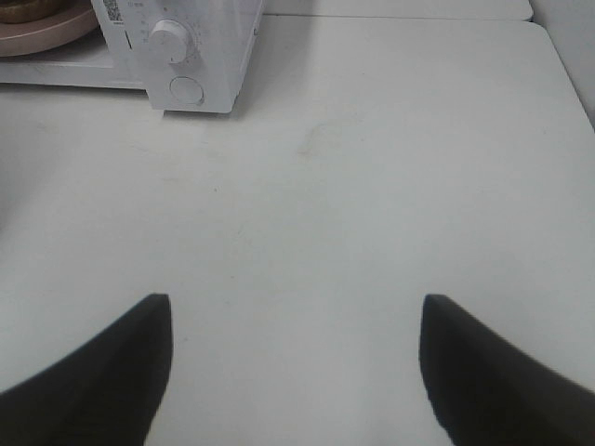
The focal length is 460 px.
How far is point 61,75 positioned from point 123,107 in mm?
71

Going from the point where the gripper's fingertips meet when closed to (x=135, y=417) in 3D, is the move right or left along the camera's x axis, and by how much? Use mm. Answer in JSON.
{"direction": "left", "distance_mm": 33}

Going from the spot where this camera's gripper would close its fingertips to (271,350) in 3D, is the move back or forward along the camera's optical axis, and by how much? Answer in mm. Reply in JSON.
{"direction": "forward", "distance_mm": 243}

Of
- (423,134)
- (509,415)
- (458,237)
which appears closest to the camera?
(509,415)

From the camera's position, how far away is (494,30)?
0.647 meters

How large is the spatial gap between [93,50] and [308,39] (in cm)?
27.4

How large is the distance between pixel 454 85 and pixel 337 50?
0.160 m

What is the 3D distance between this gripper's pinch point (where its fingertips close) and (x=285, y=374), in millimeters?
250

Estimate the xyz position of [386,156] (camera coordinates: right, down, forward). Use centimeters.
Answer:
(9.4, -5.2, 49.5)

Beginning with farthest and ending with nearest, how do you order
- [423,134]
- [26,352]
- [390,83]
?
[390,83], [423,134], [26,352]

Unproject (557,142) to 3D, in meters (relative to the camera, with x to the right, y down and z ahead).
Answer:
(0.280, -0.067, 0.506)

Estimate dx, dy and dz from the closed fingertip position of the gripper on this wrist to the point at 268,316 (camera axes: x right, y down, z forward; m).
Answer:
(-0.025, 0.060, 0.261)

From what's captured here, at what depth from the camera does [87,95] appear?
0.570m

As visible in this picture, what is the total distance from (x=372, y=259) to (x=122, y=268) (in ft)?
0.729

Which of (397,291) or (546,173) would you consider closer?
(397,291)

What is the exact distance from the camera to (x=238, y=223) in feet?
1.450

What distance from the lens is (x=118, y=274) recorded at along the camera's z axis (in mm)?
410

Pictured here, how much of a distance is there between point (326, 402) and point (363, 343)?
53 mm

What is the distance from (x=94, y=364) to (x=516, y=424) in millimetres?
72

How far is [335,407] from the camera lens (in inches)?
13.19

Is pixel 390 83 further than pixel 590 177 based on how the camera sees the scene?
Yes

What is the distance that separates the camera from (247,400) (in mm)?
341

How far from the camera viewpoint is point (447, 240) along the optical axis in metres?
0.424

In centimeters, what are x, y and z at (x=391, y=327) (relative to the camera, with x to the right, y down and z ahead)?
(7.5, 9.8, 37.2)

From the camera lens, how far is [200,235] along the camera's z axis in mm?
434

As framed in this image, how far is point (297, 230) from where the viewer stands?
43.5 cm

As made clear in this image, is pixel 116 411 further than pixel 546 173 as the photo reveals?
No
